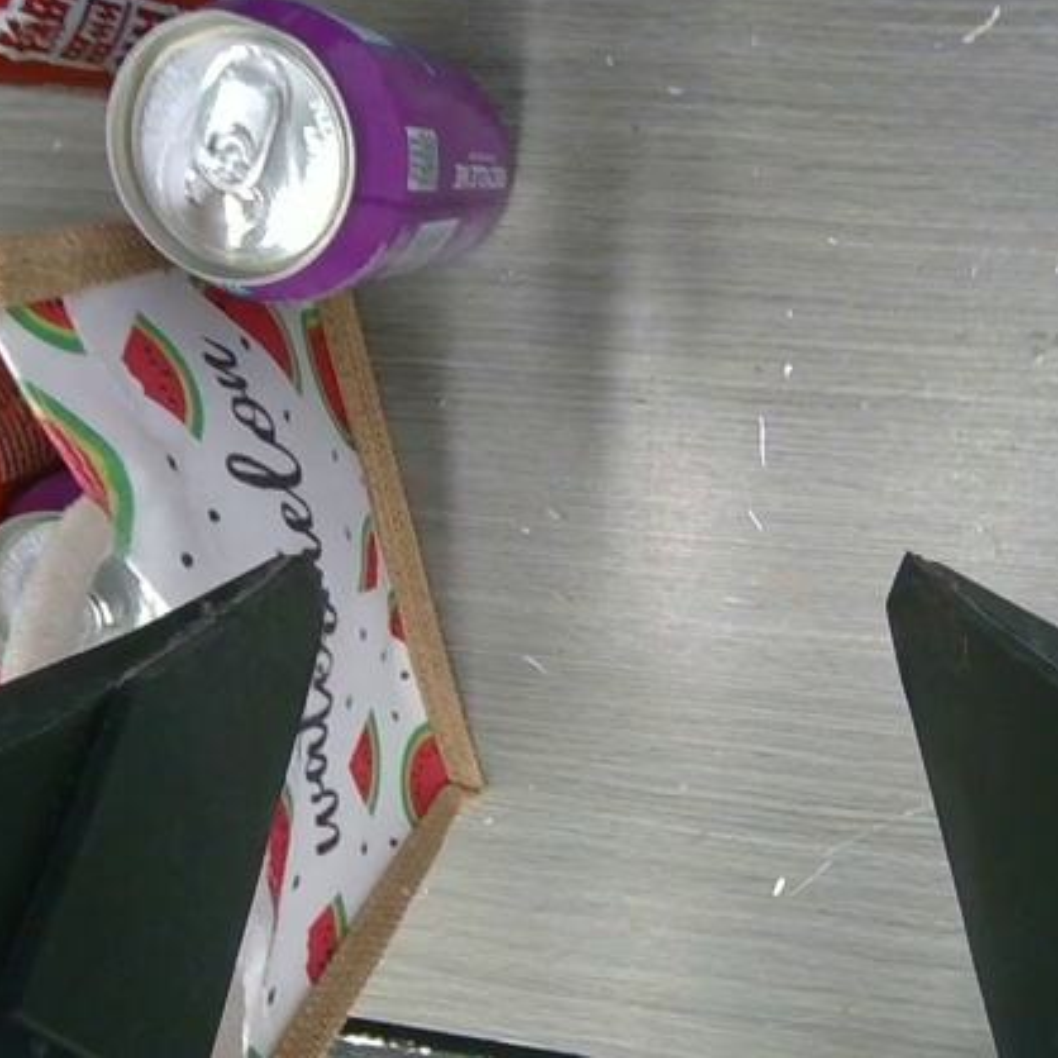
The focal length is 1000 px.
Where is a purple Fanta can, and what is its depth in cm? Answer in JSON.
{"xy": [302, 158], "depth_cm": 20.2}
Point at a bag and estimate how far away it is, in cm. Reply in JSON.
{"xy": [105, 272], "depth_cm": 21.3}
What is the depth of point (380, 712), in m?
0.324
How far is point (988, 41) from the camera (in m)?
0.280
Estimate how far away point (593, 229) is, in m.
0.310
